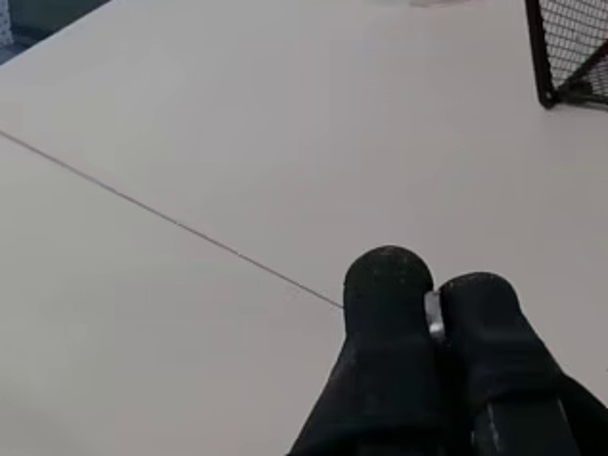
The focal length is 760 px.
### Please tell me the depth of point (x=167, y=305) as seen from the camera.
approx. 326 mm

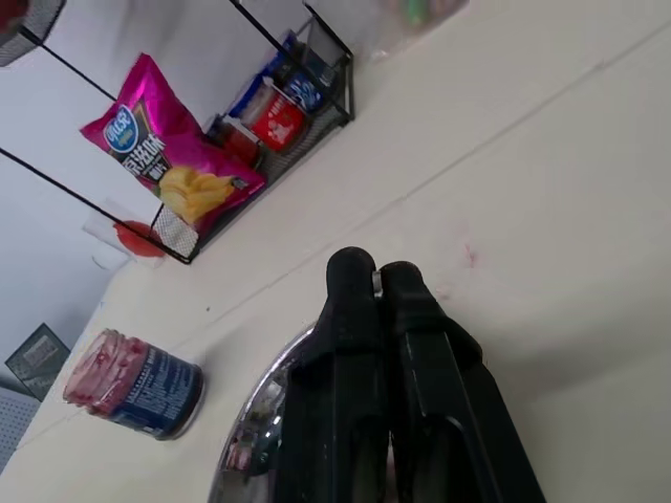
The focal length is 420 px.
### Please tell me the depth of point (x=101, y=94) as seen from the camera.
approx. 624 mm

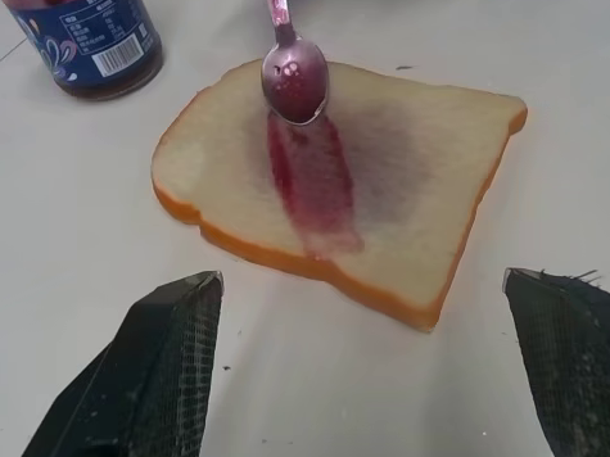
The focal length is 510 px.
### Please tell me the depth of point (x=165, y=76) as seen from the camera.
approx. 265 mm

